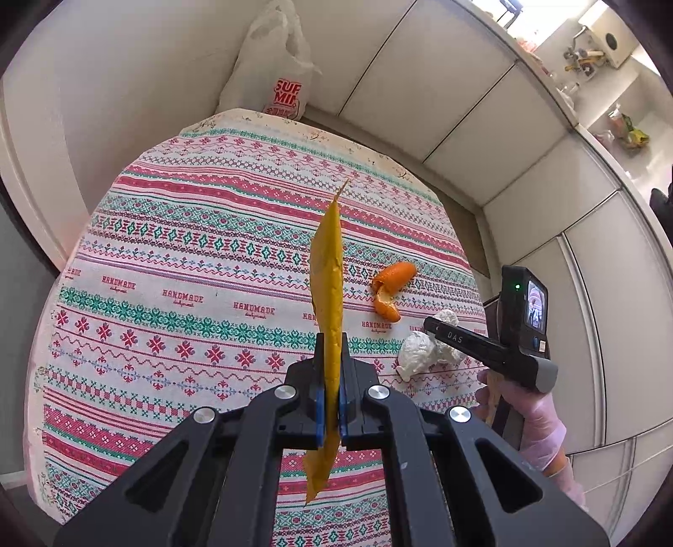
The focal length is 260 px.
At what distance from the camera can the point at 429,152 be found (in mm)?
946

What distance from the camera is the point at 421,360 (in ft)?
0.91

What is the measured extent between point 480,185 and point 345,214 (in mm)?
1009

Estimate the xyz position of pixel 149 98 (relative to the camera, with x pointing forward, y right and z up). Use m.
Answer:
(0.320, -0.359, 0.355)

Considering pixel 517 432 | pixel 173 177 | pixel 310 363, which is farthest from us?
pixel 173 177

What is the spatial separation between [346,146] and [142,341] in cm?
46.5

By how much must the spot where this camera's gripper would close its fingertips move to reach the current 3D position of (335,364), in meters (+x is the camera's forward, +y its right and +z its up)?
(-0.046, 0.002, 0.006)

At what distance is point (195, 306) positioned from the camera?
0.728ft

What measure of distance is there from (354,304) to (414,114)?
884 millimetres

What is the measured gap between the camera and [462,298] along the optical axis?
1.322ft

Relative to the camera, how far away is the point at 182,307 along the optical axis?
21.6 centimetres

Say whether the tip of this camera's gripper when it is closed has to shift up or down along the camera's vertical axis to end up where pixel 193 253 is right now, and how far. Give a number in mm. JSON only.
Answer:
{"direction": "up", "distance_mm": 61}

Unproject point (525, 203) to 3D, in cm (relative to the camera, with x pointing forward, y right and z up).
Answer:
(85.2, 83.5, 32.1)

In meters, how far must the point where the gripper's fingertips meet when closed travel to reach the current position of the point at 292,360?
0.13

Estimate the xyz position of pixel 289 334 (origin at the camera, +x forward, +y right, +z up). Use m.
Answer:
(0.253, -0.042, -0.056)

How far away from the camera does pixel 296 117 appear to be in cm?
77.3

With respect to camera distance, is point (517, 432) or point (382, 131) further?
point (382, 131)

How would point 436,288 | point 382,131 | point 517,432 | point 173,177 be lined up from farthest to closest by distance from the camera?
1. point 382,131
2. point 436,288
3. point 173,177
4. point 517,432

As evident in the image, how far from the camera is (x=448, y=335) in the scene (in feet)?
0.82

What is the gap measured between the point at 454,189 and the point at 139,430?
4.326 feet

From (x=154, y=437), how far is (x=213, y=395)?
0.07 metres

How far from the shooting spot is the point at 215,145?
328 mm

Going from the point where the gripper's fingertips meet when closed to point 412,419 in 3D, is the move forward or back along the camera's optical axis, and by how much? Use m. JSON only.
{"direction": "back", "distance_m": 0.068}

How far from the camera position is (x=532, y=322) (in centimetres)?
19.3

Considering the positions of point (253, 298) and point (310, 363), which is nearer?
point (310, 363)

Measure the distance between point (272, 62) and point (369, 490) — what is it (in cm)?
93.2

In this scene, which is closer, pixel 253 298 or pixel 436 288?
pixel 253 298
